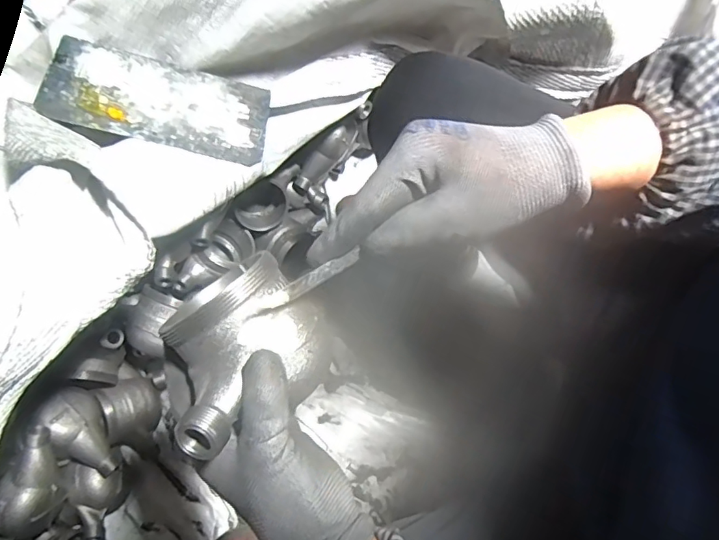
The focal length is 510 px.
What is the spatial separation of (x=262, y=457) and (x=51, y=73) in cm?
49.8

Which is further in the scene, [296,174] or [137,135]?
[296,174]

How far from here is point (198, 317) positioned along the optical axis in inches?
10.30

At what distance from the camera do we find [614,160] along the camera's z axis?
276mm

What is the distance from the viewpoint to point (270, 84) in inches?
24.95

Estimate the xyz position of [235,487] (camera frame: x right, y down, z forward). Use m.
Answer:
(-0.065, 0.114, 0.265)

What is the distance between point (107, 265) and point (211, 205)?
14.0 cm

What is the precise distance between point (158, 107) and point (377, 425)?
488 mm

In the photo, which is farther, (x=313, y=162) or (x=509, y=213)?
(x=313, y=162)

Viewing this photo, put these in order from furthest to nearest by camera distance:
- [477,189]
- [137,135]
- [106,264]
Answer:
[137,135], [106,264], [477,189]

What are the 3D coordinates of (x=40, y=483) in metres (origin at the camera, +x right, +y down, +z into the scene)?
(-0.353, 0.237, 0.563)

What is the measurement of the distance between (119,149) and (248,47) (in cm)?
18.7

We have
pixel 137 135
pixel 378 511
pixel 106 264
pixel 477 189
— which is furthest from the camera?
pixel 378 511

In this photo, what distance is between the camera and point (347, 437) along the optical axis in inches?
27.25

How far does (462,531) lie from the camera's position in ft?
1.156

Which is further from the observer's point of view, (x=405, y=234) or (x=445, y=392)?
(x=445, y=392)

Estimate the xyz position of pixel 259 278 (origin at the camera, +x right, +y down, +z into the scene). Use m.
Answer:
(-0.055, 0.005, 0.277)

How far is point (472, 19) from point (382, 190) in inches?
16.21

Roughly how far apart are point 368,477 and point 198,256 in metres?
0.371

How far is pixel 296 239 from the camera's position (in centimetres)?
73.3

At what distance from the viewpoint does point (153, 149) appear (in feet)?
1.778

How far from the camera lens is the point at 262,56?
0.605 meters

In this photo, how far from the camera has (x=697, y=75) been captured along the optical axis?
251 mm
